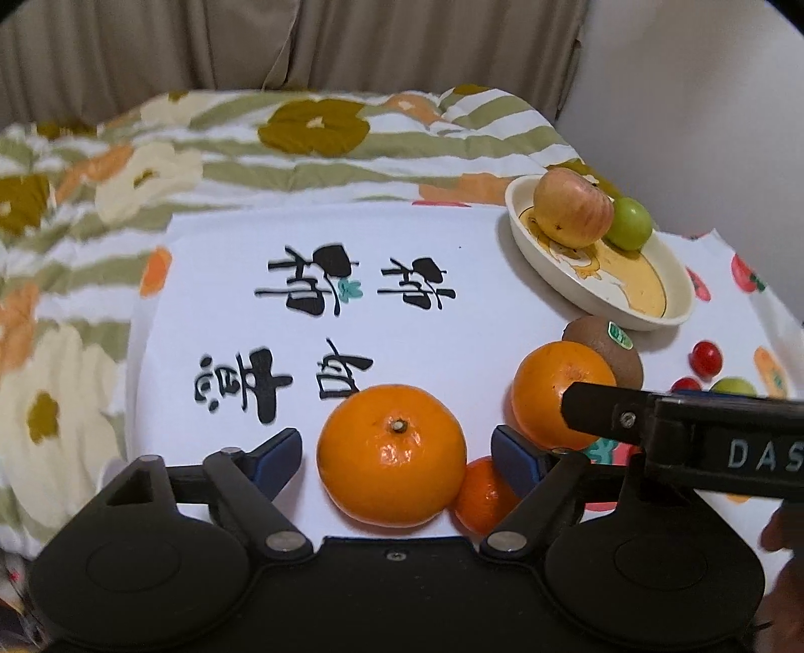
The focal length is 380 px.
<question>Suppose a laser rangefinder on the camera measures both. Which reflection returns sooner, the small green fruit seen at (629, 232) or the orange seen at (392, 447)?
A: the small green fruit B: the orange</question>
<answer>B</answer>
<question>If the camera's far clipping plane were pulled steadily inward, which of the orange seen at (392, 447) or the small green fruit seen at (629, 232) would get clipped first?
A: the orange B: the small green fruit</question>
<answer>B</answer>
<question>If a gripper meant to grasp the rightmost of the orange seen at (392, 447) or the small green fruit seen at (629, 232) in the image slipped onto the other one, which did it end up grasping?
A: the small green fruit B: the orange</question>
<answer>B</answer>
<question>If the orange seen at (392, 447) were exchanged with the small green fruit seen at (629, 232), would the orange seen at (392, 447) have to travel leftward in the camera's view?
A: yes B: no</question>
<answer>B</answer>
